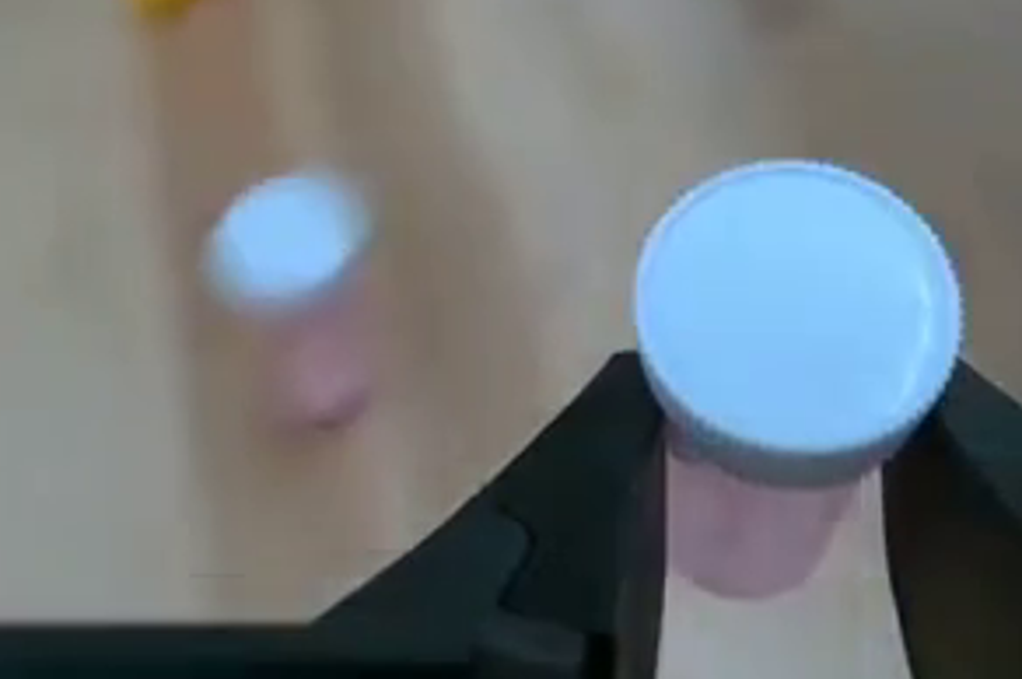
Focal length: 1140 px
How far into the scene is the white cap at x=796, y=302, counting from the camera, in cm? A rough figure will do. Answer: ~9 centimeters.
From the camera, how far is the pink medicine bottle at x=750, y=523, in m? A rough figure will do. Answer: ~0.10 meters.
